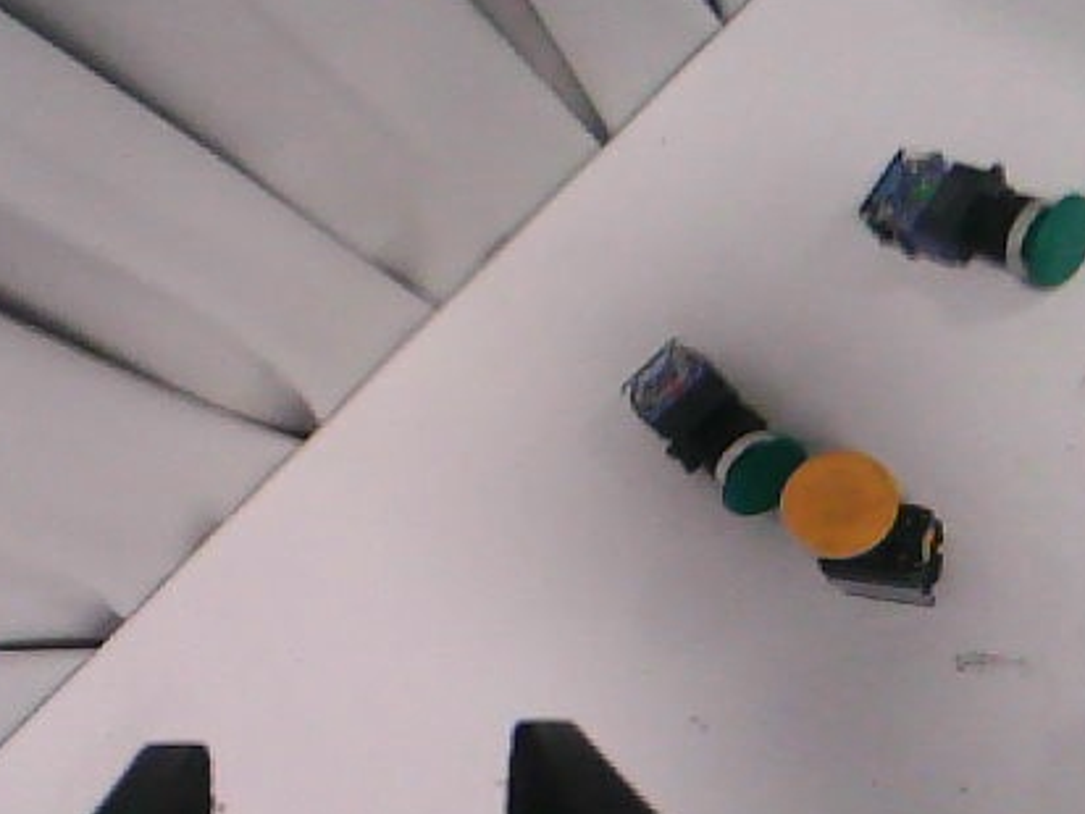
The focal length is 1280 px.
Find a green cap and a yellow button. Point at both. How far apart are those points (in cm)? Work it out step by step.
Green cap: pixel (1062, 232), depth: about 47.4 cm
Yellow button: pixel (841, 500), depth: about 43.9 cm
Difference in the image plane: about 13.3 cm
Depth difference = 47.4 - 43.9 = 3.5 cm
Straight-line distance = sqrt(difference in the image plane^2 + depth difference^2) = sqrt(13.3^2 + 3.5^2) = 13.8 cm
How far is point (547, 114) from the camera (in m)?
0.604
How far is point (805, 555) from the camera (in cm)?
51.5
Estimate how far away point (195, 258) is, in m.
0.531
